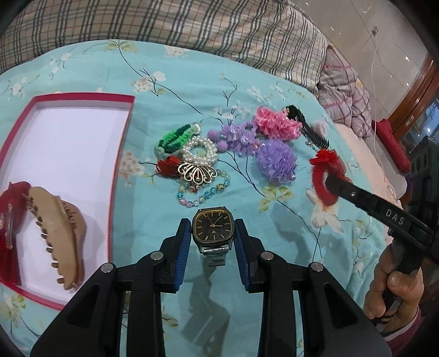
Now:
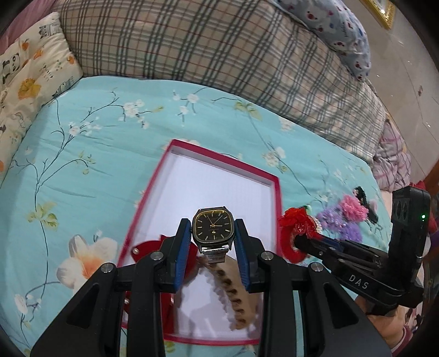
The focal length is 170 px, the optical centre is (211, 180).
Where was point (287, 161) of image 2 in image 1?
[167, 83]
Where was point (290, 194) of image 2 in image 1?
[166, 116]
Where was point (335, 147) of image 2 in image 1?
[255, 69]
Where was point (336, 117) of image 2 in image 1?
[252, 40]
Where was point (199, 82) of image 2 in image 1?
[77, 41]
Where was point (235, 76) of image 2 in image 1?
[108, 22]
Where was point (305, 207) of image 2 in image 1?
[188, 127]
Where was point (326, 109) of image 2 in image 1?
[233, 31]
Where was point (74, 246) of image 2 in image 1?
out of view
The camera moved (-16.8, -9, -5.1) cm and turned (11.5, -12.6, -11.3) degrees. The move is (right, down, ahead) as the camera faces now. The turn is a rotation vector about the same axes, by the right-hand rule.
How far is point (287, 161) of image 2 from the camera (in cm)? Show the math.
In image 1: (167, 83)
Lens distortion: too large to triangulate
Depth by eye ≈ 37.7 cm
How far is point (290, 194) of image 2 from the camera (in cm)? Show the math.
In image 1: (166, 116)
Lens distortion: too large to triangulate
Depth by eye ≈ 33.9 cm
